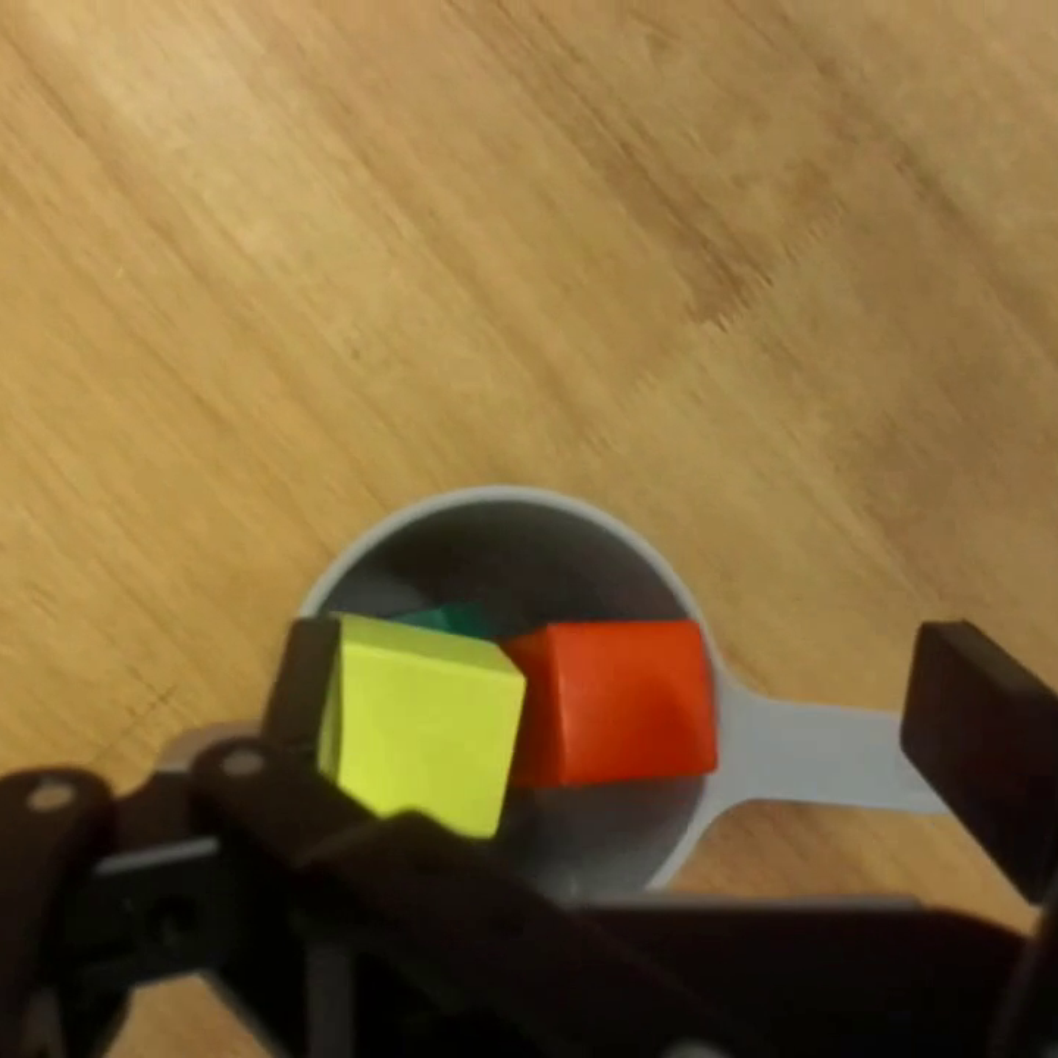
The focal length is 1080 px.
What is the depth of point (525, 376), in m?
0.26
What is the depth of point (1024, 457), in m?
0.30
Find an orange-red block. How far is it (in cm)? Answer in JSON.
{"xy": [616, 707], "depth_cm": 19.2}
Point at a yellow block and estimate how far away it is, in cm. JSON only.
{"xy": [420, 722], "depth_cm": 17.2}
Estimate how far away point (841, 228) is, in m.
0.29
